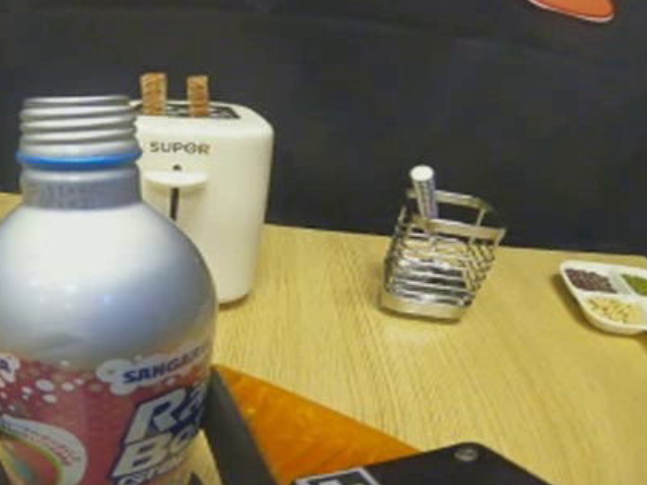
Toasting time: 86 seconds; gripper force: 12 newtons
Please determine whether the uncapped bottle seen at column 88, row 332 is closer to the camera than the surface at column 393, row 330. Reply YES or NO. YES.
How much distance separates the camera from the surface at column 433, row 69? 64.8 centimeters.
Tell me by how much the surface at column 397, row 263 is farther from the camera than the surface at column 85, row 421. 35.8 centimeters.
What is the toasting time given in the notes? The toasting time is 86 seconds.
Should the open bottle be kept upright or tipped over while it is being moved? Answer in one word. Upright
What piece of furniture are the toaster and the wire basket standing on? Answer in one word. Table
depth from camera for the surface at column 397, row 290 45.9 centimeters.
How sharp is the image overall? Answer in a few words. Slightly blurry and soft
